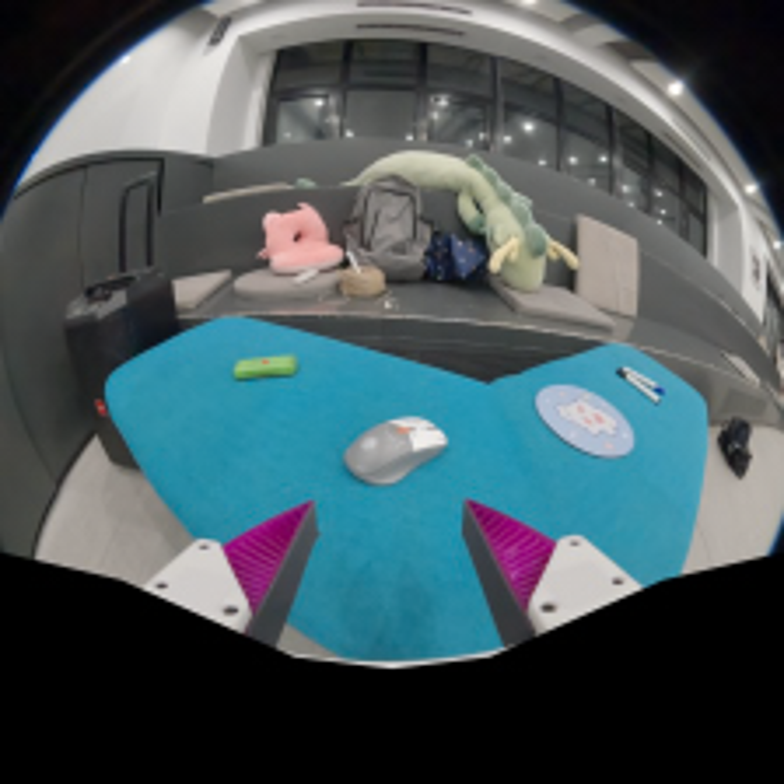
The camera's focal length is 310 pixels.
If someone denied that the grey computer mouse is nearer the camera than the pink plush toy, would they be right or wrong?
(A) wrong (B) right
(A) wrong
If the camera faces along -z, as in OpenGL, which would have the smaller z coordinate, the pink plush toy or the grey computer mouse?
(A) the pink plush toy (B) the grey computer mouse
(A) the pink plush toy
